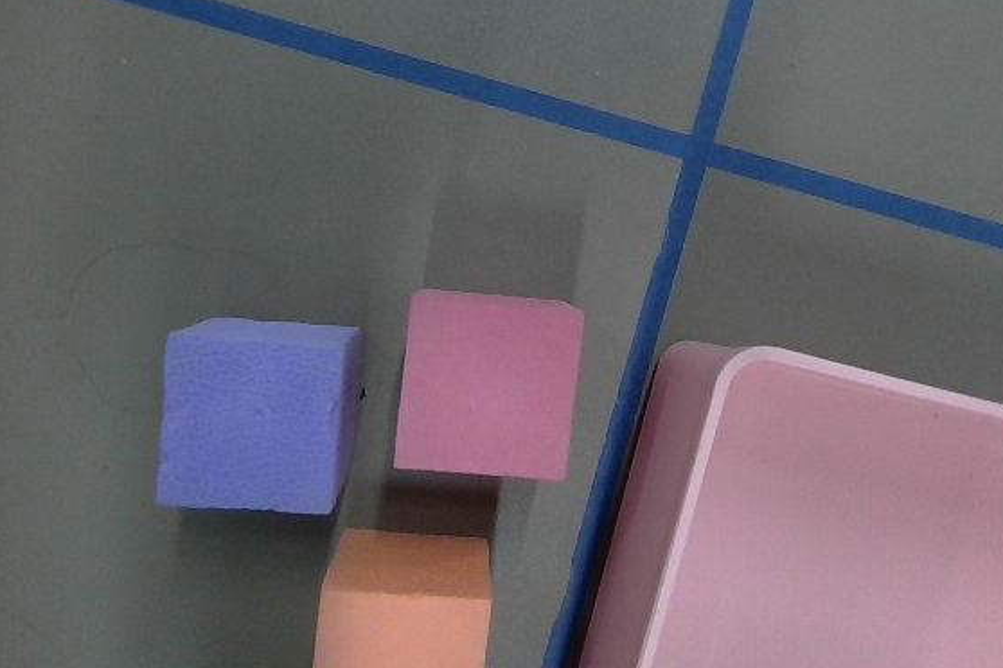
Looking at the image, the pink tray seen at (849,546) is positioned relative to the pink cube seen at (489,360) in this vertical direction: down.
direction to move the pink tray seen at (849,546) to reach the purple cube seen at (263,395), left or right: left
Since the purple cube seen at (263,395) won't move, the pink cube seen at (489,360) must go to the left in the image to meet it.
the on-screen vertical direction for getting the purple cube seen at (263,395) to the pink tray seen at (849,546) is down
